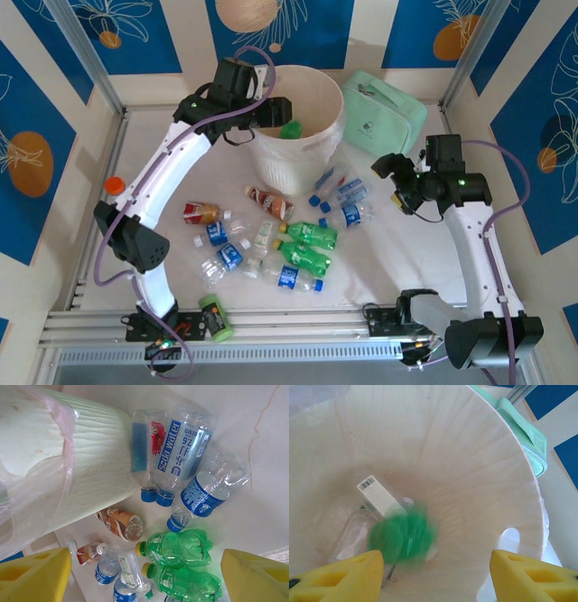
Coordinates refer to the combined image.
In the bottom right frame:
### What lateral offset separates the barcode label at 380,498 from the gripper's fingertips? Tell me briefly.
Just about 9.4 cm to the left.

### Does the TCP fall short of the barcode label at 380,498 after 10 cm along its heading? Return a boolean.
True

